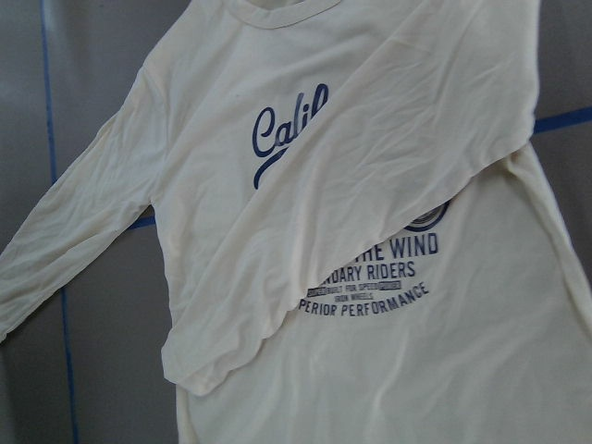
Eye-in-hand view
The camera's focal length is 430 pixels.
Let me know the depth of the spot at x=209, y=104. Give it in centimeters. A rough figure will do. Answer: I'd estimate 46 centimeters.
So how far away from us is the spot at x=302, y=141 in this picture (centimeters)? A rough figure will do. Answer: Maybe 39 centimeters.
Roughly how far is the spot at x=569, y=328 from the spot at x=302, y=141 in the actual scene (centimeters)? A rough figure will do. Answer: Estimated: 26 centimeters.
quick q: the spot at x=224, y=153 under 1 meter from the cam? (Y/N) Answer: Y
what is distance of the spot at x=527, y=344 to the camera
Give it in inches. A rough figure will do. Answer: It's about 12 inches away.
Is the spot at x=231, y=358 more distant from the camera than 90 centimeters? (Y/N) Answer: N
